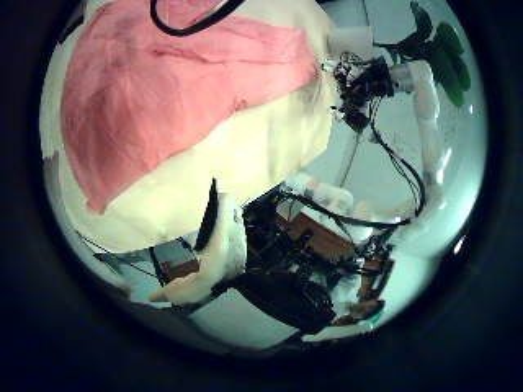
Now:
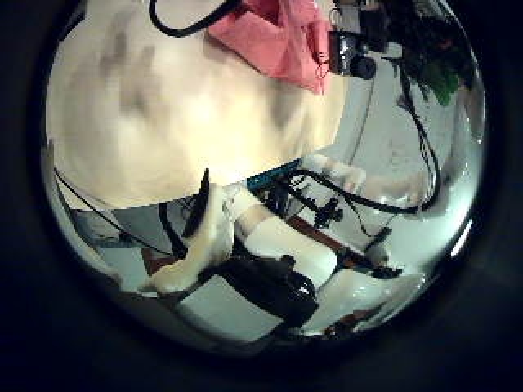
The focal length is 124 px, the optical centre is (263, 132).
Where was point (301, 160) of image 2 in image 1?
[286, 183]
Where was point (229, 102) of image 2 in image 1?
[160, 187]
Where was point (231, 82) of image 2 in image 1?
[152, 173]
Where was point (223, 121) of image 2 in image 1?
[163, 200]
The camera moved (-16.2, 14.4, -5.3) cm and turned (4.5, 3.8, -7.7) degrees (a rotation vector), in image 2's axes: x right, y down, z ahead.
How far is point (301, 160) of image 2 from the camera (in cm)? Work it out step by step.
Match in image 1: (286, 183)
Lens distortion: small
With the camera's turn undone = (286, 183) rotated by (-4.5, -3.8, 7.7) degrees = (270, 196)
Shift in y = 196 - 160 = 36 px
Pixels from centre = 196 - 132 = 64 px
Depth = (focal length * move down - pixels from centre * move ahead) / shift = (124 * 14.4 - 64 * (-5.3)) / 36 = (1785.6 - (-339.2)) / 36 = 2124.8 / 36 = 59.0 cm
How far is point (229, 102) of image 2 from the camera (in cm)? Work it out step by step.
Match in image 1: (160, 187)
Lens distortion: too large to triangulate
Depth by eye ~ 21.2 cm
